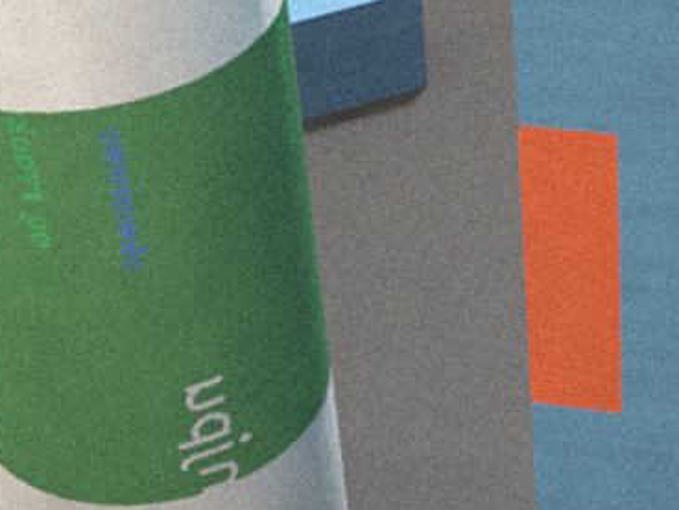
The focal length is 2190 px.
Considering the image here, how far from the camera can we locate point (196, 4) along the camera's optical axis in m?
0.304

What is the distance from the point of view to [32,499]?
0.360m

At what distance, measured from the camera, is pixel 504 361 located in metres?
0.434

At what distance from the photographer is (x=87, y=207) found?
0.316 metres

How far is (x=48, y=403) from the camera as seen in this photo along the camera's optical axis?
342 mm

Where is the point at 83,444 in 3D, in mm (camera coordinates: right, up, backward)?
(-40, -29, -345)

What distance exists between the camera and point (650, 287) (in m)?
0.261

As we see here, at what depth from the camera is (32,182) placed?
0.315 m

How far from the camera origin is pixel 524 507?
0.400 m

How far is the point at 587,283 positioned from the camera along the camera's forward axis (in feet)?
0.863
